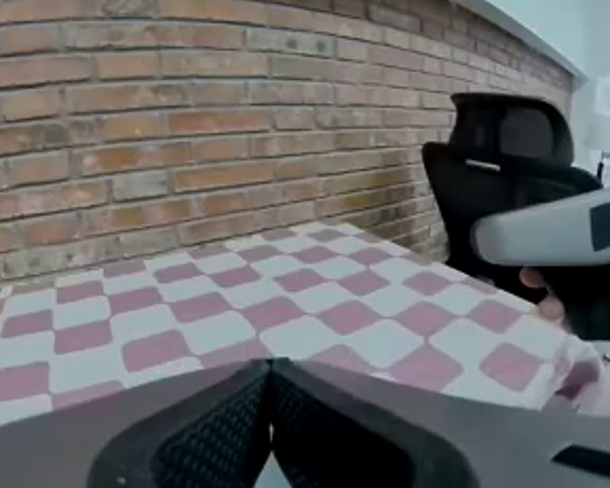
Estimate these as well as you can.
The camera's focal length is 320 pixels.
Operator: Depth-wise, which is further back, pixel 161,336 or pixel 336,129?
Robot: pixel 336,129
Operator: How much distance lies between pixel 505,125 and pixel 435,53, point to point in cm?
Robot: 44.4 centimeters
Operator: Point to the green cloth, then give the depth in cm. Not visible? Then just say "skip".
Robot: skip
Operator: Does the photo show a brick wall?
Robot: yes
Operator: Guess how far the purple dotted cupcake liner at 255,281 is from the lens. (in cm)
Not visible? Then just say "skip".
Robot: skip
